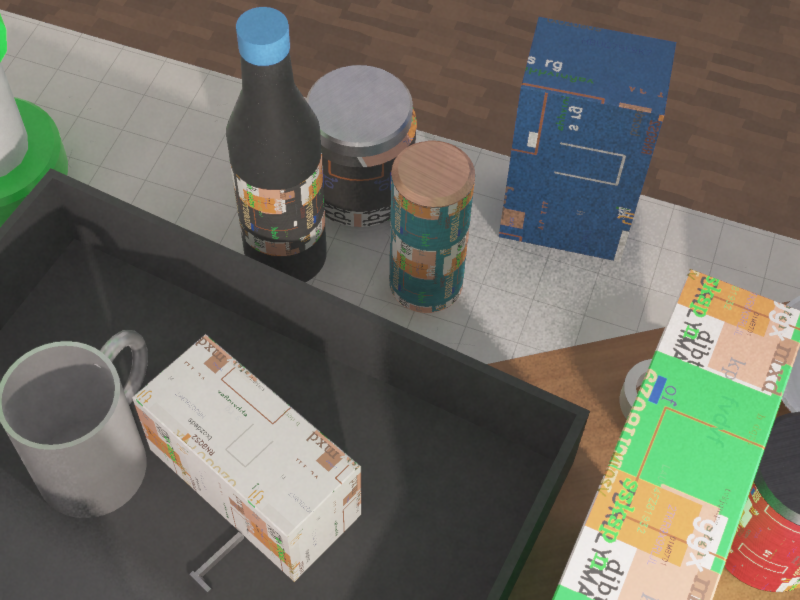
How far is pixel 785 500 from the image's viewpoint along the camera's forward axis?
695 millimetres

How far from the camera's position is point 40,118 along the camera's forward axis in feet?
3.048

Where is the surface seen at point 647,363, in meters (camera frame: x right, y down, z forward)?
(0.168, 0.043, 0.845)

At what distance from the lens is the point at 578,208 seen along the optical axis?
871 mm

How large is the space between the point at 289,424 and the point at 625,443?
0.956 ft

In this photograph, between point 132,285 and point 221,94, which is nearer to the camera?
point 132,285

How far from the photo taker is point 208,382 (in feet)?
2.506

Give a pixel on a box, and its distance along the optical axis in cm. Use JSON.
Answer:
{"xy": [584, 136], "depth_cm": 80.7}

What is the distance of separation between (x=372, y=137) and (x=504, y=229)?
0.425 feet

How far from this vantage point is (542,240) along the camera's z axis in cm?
91.2

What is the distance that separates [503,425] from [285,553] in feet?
0.559

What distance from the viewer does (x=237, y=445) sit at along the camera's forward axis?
0.742 metres

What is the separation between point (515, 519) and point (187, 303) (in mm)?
276

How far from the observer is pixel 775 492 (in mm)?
698

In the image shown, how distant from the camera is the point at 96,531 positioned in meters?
0.791

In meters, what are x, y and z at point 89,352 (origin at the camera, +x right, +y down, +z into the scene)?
(-0.186, 0.031, 0.746)

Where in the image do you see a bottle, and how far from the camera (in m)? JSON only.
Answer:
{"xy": [276, 153], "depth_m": 0.772}

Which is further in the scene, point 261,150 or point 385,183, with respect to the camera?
point 385,183

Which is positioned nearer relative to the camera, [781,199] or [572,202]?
[572,202]
